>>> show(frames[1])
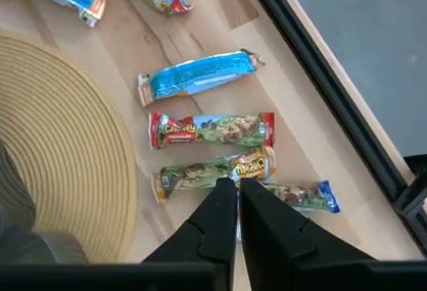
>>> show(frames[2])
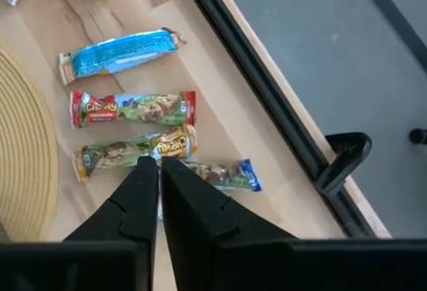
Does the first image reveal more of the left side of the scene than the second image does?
yes
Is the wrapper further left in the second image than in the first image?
yes
